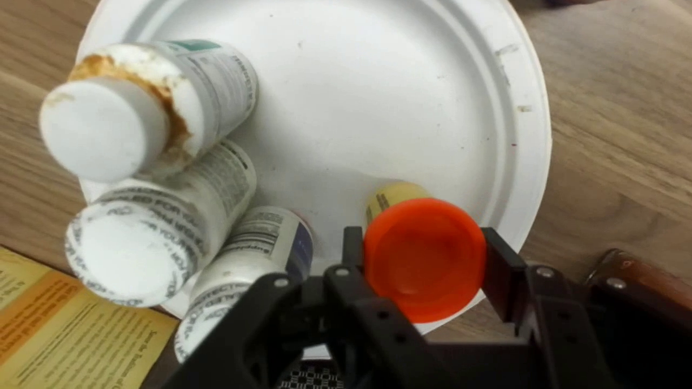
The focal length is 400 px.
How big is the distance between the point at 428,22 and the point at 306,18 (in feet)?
0.17

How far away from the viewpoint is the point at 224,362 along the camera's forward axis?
0.284 ft

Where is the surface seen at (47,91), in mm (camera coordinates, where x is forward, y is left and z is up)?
(190, 143, 51)

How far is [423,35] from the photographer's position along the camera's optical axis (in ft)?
0.57

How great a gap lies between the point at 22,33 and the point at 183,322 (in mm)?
153

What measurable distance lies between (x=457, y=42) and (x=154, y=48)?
4.68 inches

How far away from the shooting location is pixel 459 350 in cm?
9.3

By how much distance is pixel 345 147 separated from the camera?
0.20 metres

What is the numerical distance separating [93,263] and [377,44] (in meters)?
0.14

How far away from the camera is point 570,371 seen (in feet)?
0.25

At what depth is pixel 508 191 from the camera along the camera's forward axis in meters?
0.19

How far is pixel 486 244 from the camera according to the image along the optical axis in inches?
6.04

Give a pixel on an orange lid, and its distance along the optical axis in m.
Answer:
[427,265], 0.155 m

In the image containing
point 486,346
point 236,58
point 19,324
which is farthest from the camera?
point 19,324

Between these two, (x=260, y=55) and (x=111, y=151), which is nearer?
(x=111, y=151)

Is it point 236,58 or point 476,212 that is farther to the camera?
point 476,212

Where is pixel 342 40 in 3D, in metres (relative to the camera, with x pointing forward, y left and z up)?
(0.178, 0.002, 0.070)

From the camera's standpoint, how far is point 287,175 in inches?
8.03
